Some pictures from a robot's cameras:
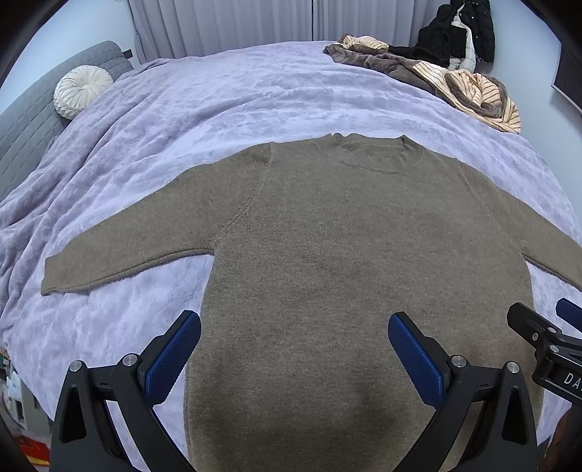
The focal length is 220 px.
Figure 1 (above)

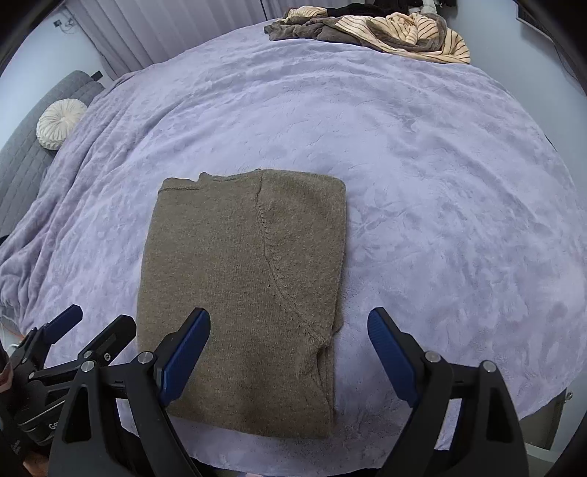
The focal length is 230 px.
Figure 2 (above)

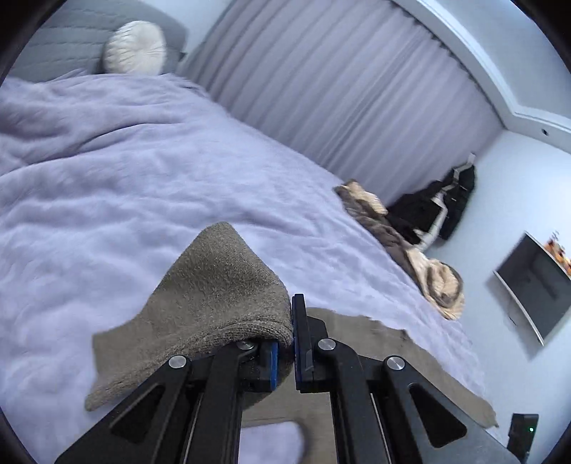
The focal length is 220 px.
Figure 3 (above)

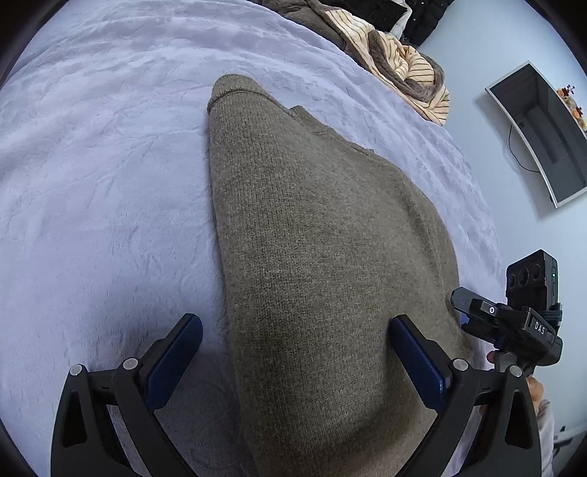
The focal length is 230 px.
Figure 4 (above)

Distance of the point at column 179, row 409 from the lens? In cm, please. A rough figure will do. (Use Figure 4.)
8 cm

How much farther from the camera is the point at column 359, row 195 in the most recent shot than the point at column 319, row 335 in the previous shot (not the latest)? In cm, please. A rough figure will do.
3 cm

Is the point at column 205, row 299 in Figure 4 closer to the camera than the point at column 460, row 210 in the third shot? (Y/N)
Y

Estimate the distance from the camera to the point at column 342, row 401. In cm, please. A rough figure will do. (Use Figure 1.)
14 cm

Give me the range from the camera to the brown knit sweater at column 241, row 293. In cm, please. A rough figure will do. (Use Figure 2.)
18 cm

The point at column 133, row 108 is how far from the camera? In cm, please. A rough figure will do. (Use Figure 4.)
11 cm

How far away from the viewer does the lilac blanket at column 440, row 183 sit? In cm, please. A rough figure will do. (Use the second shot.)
22 cm

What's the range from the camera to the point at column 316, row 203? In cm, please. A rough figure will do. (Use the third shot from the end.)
21 cm

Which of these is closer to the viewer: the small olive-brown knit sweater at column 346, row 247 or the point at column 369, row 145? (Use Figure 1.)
the small olive-brown knit sweater at column 346, row 247

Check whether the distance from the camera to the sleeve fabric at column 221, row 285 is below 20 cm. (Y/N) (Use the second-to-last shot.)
Y

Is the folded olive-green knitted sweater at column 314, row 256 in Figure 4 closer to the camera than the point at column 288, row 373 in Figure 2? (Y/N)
Y

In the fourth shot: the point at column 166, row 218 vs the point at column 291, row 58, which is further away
the point at column 291, row 58

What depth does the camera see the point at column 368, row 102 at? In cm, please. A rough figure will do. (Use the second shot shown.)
31 cm

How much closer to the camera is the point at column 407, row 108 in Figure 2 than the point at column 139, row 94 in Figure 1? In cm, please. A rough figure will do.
32 cm

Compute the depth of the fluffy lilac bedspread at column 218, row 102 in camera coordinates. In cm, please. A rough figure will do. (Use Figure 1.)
42 cm

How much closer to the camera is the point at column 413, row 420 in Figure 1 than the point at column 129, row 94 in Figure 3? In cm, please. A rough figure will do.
30 cm

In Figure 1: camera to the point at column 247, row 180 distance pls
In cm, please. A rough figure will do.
29 cm

